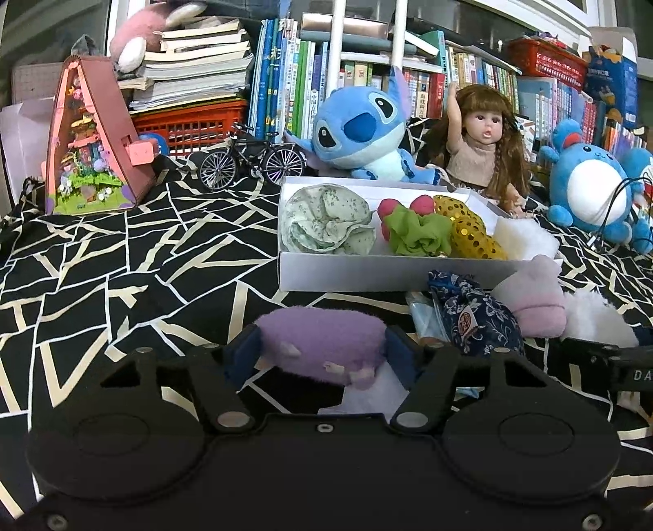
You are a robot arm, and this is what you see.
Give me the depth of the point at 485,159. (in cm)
Roughly 45.1 cm.
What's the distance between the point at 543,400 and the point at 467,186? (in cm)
I get 50.1 cm.
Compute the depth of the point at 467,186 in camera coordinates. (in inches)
About 19.2 in from the camera.
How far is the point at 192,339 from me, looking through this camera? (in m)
0.183 m from the camera.
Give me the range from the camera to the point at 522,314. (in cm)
Somewhere near 18.8 cm.
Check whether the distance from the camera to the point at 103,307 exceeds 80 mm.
yep
